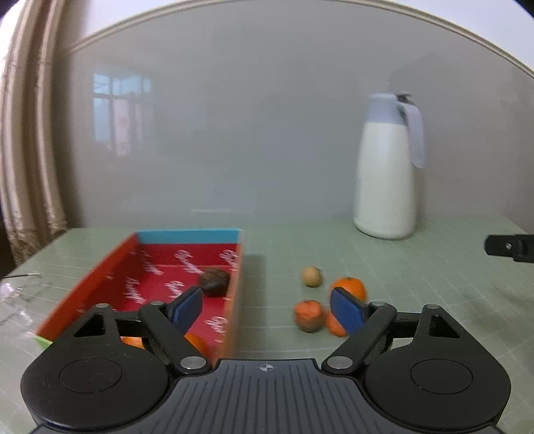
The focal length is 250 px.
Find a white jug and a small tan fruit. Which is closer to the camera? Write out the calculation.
White jug: at (392, 147), depth ≈ 37.7 cm
Small tan fruit: at (312, 277), depth ≈ 30.6 cm
Compare the depths: 30.6 < 37.7
Answer: small tan fruit
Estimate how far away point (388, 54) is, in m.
0.418
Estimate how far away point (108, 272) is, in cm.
26.8
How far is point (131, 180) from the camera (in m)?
0.550
